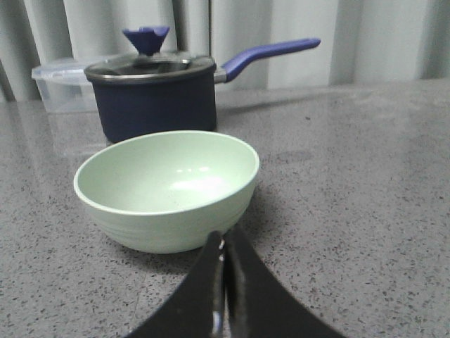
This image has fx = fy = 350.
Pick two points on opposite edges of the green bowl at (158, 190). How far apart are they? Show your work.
Real size: about 11.4 cm
Edge pixels: (80, 198), (255, 186)
Size in the image = sqrt((255 - 80)^2 + (198 - 186)^2) = 175 px
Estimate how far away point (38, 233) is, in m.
0.286
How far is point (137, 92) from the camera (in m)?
0.401
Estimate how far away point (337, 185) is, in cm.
32.7
